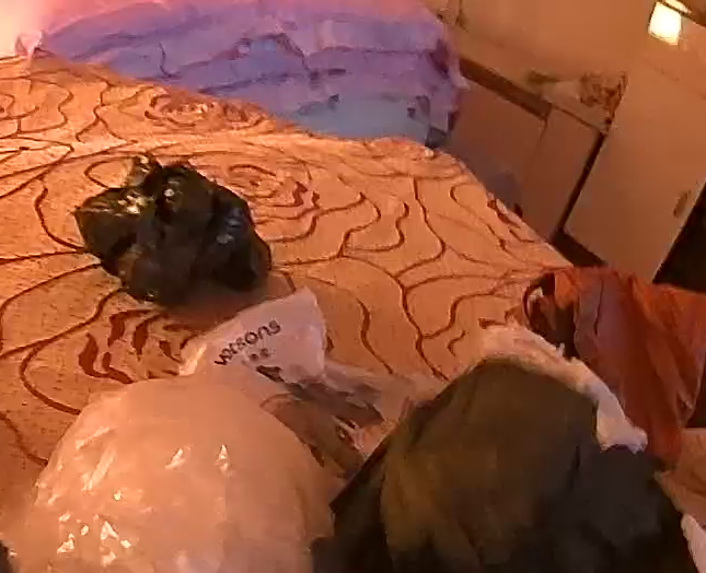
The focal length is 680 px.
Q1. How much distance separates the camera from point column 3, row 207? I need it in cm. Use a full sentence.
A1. From the lens, point column 3, row 207 is about 24.3 centimeters away.

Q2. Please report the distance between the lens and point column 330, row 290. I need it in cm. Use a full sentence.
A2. The camera is separated from point column 330, row 290 by 26.6 centimeters.

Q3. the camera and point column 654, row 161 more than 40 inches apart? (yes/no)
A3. Yes

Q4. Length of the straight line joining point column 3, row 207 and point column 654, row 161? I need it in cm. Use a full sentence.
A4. The Euclidean distance from point column 3, row 207 to point column 654, row 161 measures 159.8 centimeters.

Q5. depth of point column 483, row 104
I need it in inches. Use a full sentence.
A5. Point column 483, row 104 appears at a camera distance of 70.0 inches.

